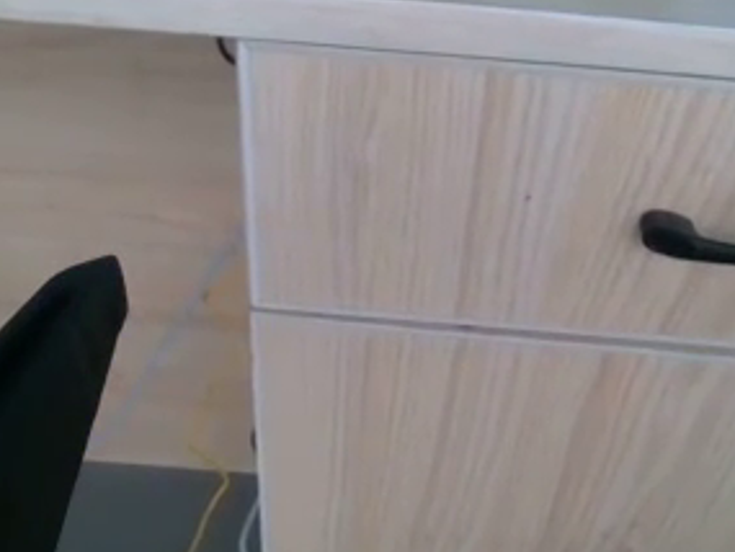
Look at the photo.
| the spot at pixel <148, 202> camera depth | 103 centimetres. |
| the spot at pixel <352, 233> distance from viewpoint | 39 centimetres. |
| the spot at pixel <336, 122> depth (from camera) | 35 centimetres. |
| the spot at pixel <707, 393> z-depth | 43 centimetres. |
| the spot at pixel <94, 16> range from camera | 33 centimetres. |
